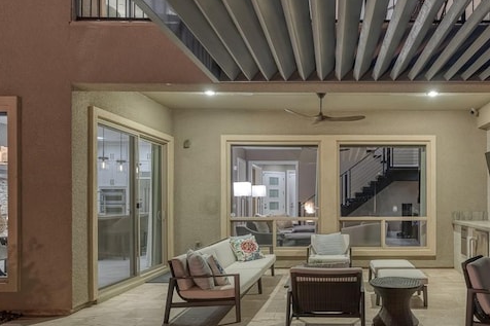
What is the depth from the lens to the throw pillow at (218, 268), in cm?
438.3
